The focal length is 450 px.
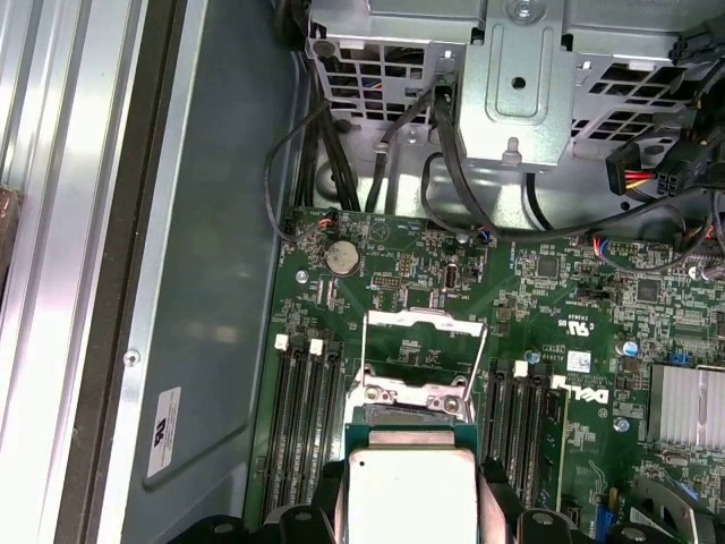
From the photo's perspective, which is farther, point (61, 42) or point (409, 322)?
point (61, 42)

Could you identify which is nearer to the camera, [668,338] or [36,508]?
[668,338]

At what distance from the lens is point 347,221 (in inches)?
10.87

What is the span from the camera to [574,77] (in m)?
0.194

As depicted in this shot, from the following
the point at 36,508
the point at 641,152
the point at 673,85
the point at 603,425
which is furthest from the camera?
the point at 36,508

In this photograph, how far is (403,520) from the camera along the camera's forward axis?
5.69 inches

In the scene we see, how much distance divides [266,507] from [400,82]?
250 mm

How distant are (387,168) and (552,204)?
107 millimetres

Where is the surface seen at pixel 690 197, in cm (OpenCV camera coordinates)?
(18.9, -4.6, 25.5)

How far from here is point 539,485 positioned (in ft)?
0.839

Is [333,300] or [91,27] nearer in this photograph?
[333,300]

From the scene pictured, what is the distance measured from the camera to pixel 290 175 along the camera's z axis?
0.282 metres

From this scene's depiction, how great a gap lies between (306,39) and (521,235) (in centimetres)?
15.8

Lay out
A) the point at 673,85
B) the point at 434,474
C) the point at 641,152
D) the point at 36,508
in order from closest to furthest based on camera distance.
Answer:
the point at 434,474 < the point at 673,85 < the point at 641,152 < the point at 36,508

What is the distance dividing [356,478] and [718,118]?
19.7 centimetres

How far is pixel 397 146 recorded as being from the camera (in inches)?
11.48

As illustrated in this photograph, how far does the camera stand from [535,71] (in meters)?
0.194

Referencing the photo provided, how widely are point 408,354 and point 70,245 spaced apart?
0.246 meters

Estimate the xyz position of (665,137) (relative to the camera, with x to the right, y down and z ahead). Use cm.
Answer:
(15.1, -7.0, 21.9)

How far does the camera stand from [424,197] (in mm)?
251

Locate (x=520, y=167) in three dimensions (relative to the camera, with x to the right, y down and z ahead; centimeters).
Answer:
(7.1, -4.9, 19.8)

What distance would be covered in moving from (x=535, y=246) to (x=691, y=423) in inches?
5.16

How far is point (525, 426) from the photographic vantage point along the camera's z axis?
258mm
